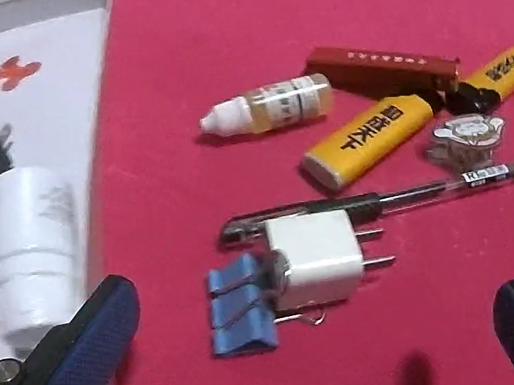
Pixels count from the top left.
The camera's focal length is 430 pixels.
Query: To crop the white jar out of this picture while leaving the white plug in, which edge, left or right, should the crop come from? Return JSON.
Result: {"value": "left"}
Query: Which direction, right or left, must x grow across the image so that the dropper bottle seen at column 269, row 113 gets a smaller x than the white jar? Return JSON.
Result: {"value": "left"}
